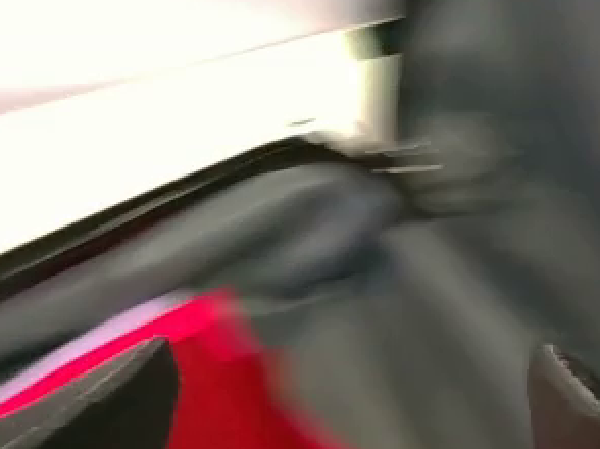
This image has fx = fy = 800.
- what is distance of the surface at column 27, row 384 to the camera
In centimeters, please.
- 43 cm.
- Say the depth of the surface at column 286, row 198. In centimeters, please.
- It's roughly 45 cm from the lens.
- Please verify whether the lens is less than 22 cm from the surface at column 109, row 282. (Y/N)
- N
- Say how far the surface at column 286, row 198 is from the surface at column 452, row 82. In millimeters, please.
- That's roughly 116 mm.
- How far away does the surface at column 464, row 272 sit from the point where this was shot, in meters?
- Roughly 0.39 m.
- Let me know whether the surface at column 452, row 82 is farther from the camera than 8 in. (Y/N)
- Y
